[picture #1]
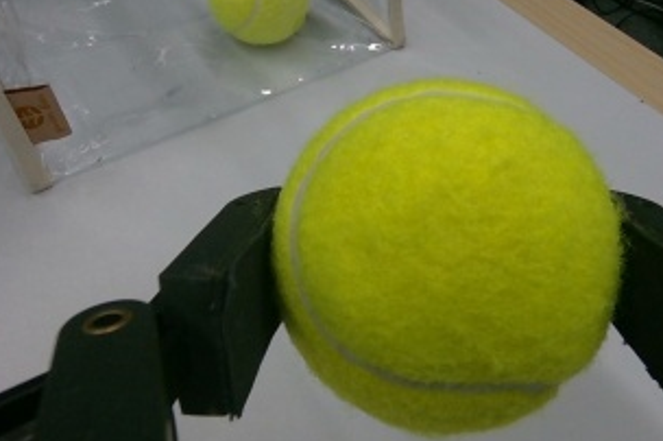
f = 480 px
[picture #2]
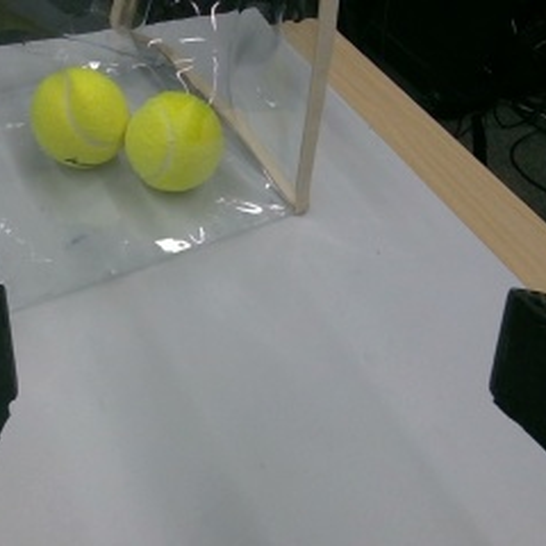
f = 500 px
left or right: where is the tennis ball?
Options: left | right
left
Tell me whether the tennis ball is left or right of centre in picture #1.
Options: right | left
right
